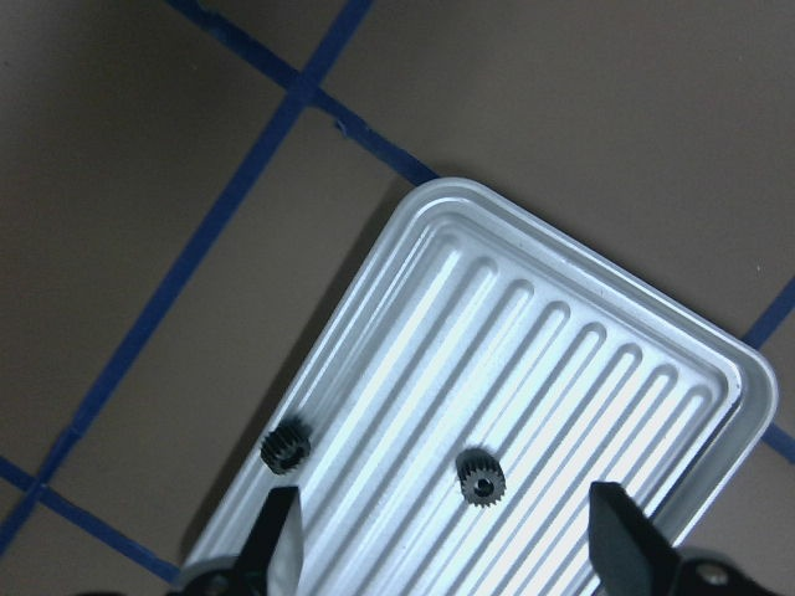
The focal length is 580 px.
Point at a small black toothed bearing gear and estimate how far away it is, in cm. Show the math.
Position in the image: (286, 446)
Opposite edges: (267, 463), (307, 428)
Apparent size = sqrt((307 - 267)^2 + (463 - 428)^2) = 53 px
Actual size ≈ 2.5 cm
Depth = focal length * actual size / apparent size = 580 * 2.5 / 53 = 27.4 cm
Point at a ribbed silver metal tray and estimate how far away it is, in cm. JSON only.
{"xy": [478, 332], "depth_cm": 27.2}
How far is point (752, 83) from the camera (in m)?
0.252
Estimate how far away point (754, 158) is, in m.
0.257
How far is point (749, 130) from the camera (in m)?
0.255
